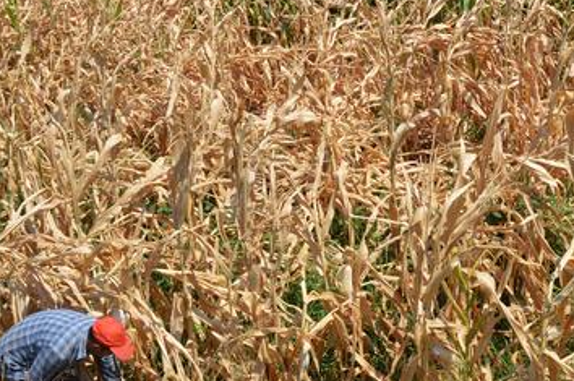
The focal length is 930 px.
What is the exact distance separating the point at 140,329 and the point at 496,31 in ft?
9.13

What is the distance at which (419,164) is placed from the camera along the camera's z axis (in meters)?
4.35

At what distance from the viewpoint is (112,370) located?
3.61 meters

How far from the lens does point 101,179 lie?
14.4 feet

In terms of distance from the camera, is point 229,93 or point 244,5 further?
point 244,5

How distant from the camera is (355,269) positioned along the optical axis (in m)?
3.53

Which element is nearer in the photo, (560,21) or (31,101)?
(31,101)

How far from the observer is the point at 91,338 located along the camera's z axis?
351cm

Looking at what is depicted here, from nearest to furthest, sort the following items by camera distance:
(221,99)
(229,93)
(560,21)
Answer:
(221,99) < (229,93) < (560,21)

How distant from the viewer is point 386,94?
12.0 feet

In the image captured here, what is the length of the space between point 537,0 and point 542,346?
2.71m

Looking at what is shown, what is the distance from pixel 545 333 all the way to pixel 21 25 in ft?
16.6

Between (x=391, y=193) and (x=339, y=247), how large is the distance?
2.20 feet

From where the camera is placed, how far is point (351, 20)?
5884 mm

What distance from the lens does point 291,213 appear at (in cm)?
378

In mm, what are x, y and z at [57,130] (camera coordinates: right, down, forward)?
(-1142, -305, 4740)

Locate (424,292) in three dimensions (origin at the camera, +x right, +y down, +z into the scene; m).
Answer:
(0.47, 0.35, 3.17)

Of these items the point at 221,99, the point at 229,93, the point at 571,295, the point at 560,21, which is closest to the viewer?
the point at 571,295

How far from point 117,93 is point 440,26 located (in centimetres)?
202

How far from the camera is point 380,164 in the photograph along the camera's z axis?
180 inches

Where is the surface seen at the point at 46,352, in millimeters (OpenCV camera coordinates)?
(-855, 574, 3455)

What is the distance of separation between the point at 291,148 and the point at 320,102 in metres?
0.38

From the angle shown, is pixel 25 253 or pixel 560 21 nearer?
pixel 25 253
